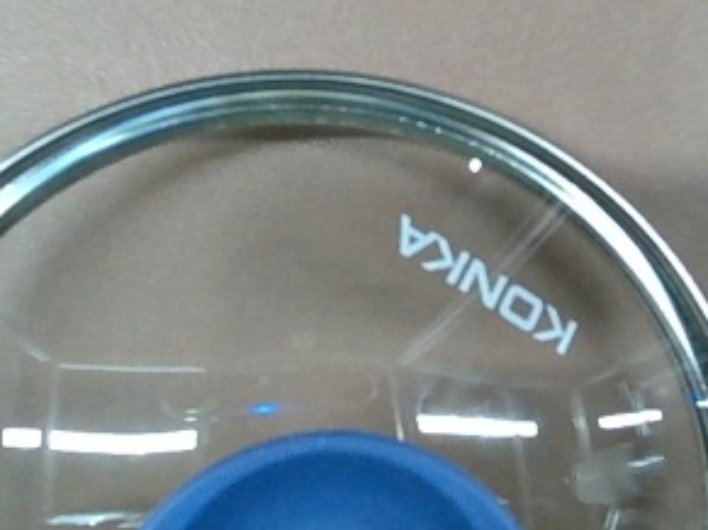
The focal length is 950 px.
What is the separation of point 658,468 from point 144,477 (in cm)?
10.5

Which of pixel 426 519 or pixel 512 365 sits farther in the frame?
pixel 512 365

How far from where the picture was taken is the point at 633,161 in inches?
7.50

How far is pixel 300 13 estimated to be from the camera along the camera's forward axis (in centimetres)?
19.0

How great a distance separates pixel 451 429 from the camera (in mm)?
192

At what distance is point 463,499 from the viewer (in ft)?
0.416

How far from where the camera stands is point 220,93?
0.174 m

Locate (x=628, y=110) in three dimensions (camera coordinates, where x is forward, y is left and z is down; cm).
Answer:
(19.0, -5.6, -3.1)

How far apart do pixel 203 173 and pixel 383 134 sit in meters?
0.036

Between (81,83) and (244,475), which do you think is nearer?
(244,475)

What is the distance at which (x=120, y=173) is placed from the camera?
0.188m

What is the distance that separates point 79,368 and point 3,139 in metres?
0.049

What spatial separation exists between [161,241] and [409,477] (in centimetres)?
8.4

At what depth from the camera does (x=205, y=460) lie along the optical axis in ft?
0.640

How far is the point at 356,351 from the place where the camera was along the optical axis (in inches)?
7.50

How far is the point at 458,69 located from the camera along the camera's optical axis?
0.190 metres

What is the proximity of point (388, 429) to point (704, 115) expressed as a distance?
0.300 feet

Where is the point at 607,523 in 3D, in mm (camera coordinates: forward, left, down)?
(190, -52, 53)

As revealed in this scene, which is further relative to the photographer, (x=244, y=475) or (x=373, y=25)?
(x=373, y=25)

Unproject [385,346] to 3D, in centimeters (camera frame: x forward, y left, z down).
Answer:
(19.0, -0.7, 1.7)

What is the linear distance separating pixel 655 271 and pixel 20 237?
12.4cm
